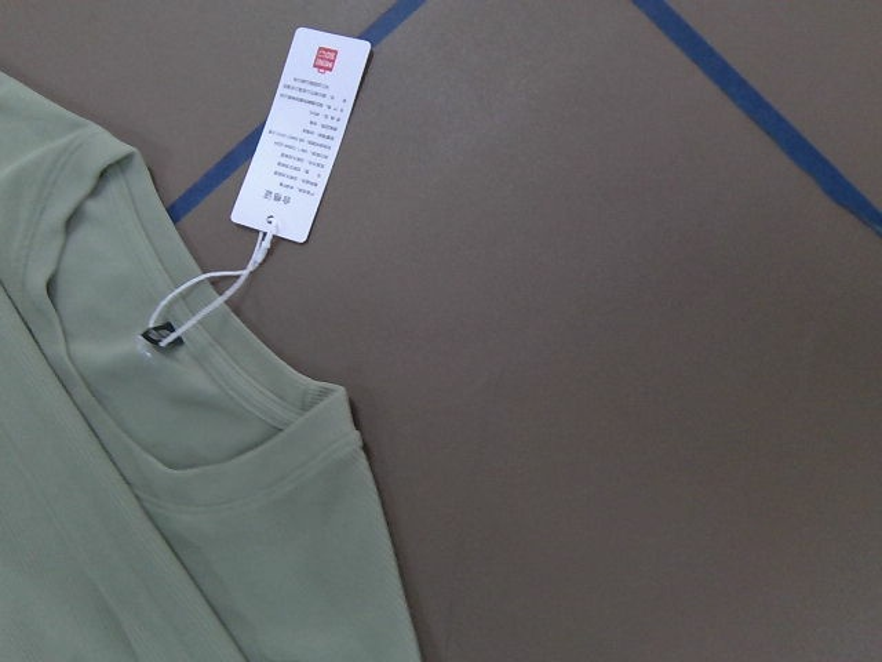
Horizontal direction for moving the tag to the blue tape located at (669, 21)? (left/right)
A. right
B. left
A
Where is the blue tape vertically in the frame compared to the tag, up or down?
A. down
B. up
B
